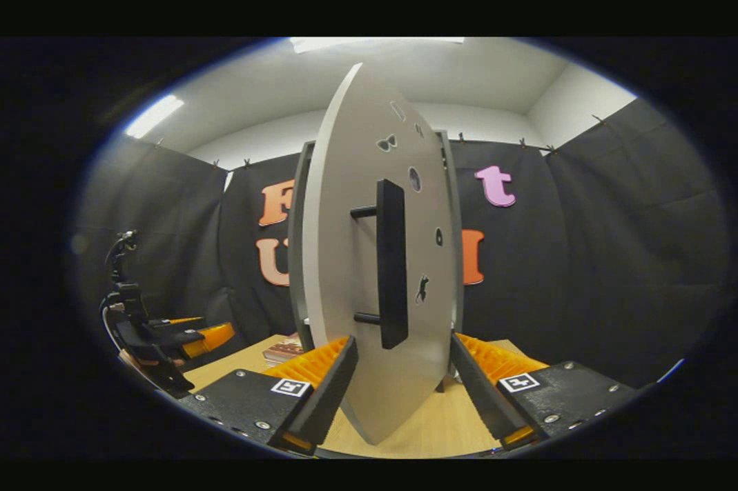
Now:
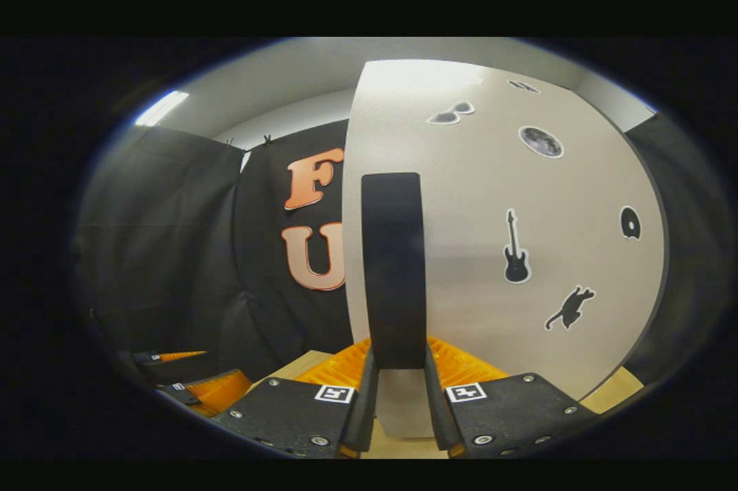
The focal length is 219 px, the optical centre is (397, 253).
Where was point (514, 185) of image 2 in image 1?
hidden
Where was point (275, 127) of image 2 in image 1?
[251, 147]
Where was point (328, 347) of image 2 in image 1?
[288, 332]
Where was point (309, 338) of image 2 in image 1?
[274, 325]
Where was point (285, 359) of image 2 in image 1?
[253, 341]
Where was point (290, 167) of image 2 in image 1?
[264, 191]
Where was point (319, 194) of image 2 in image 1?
[284, 215]
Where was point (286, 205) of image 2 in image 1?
[260, 222]
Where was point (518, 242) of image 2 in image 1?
hidden
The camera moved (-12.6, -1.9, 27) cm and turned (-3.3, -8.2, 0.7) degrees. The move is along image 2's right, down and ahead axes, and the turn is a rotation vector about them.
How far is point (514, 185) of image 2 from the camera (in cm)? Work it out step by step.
Match in image 1: hidden, so can't triangulate
Depth ≈ 16.7 cm
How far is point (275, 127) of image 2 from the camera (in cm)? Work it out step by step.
Match in image 1: (251, 147)
Lens distortion: too large to triangulate
Depth ≈ 128.2 cm
